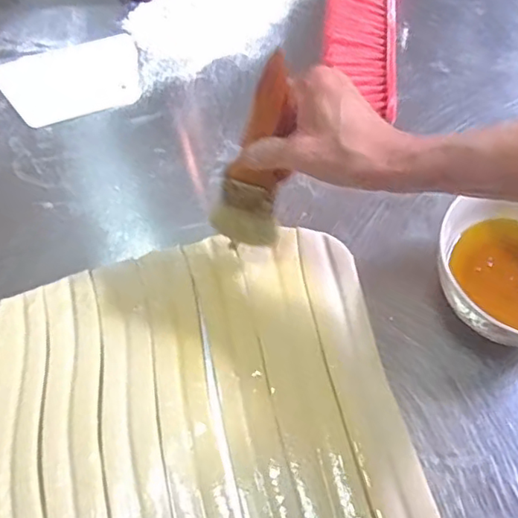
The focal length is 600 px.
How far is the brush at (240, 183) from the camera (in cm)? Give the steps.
Edges: (282, 51), (221, 234)
Real size across the line of sight ~ 15.0 cm
Size in pixels = sqrt((282 - 221)**2 + (234 - 51)**2) = 193 px
Depth = focal length * real size / size in pixels = 600 * 15.0 / 193 = 46.6 cm
